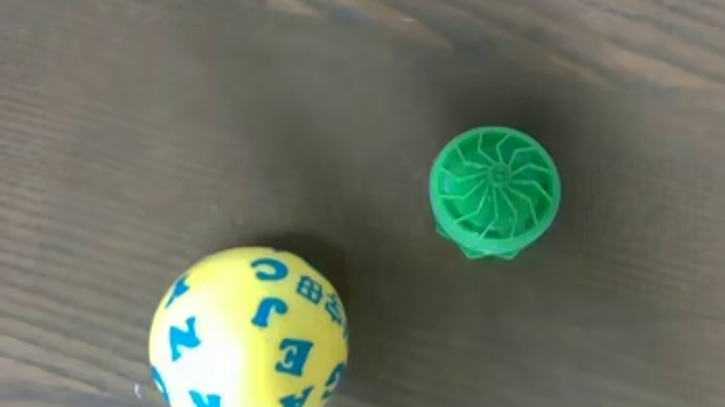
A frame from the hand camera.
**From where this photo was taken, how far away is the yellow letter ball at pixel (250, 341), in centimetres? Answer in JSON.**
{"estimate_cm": 20.9}

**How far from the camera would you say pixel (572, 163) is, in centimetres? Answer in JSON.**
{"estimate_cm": 29.1}

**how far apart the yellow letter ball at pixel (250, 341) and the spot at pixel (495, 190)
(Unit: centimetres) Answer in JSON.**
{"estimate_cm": 10.9}

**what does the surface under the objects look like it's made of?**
Wood, or a wood-look laminate

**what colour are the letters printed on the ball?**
The letters are blue.

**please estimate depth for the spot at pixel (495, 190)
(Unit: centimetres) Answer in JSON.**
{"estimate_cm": 25.8}

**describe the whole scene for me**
Two objects sit on a brown wood-grain surface, seen from above. A yellow ball printed with blue characters is at the lower left, partly cut off by the bottom edge. To the upper right of it is a round green item with thin ridges curving out from its centre.

